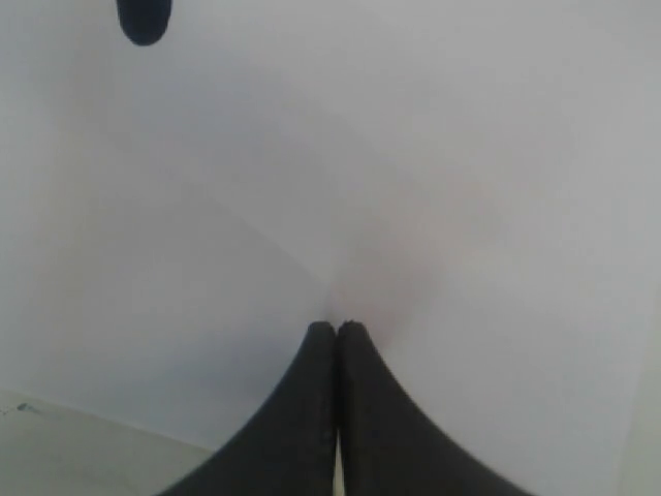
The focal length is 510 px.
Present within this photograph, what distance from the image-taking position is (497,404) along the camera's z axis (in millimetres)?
142

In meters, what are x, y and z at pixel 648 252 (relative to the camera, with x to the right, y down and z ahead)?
(0.105, 0.009, 0.169)

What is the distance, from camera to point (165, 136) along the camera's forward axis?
0.394 ft

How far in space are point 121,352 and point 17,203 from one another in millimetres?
39

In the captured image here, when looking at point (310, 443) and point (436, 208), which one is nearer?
point (310, 443)

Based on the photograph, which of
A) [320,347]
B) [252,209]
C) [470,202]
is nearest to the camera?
[320,347]

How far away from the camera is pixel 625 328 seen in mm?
162

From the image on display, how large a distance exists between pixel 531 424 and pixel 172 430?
9.8cm

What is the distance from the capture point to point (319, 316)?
0.13 m

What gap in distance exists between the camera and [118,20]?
119 millimetres

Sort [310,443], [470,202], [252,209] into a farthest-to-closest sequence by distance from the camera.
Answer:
[470,202], [252,209], [310,443]

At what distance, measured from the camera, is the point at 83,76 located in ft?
0.38

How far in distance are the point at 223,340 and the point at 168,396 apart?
1.6 centimetres

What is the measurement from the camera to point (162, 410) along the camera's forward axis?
0.11 metres

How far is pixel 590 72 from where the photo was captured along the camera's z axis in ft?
0.55

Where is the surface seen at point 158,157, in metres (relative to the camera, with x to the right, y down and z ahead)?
(-0.040, -0.016, 0.119)

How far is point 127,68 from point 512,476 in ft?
0.47

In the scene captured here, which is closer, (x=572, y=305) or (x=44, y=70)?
(x=44, y=70)

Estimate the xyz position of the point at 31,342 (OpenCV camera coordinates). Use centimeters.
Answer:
(-6.1, 2.4, 10.6)

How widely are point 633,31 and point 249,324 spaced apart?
16.4cm

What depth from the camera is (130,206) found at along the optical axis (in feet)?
0.38

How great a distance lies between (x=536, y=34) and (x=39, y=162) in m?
0.15

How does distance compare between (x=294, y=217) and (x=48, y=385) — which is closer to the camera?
(x=48, y=385)
